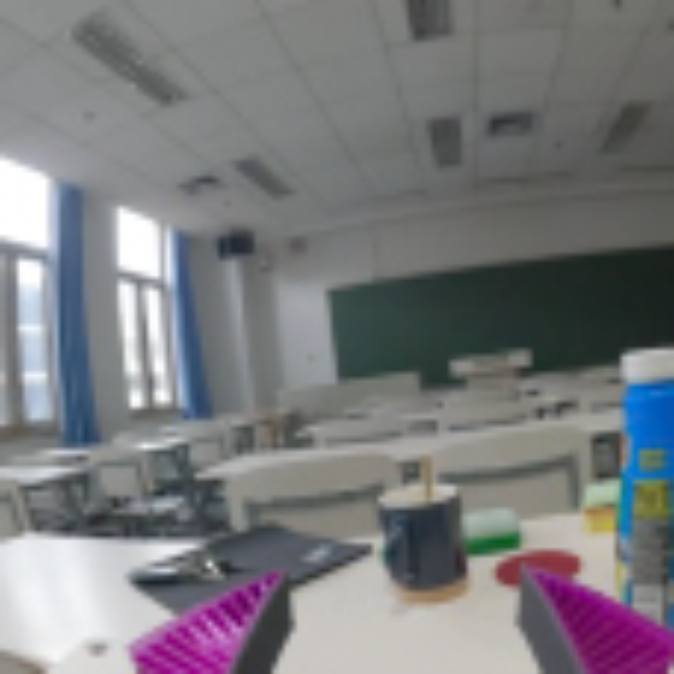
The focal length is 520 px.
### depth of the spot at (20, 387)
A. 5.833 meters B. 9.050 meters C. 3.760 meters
C

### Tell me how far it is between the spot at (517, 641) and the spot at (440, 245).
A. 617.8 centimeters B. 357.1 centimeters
A

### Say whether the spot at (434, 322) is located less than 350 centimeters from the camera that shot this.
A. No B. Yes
A

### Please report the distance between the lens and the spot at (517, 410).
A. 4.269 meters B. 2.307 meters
B

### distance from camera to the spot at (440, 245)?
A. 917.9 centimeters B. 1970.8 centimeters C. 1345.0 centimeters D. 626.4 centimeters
D

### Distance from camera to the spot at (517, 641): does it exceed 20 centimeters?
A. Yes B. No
A

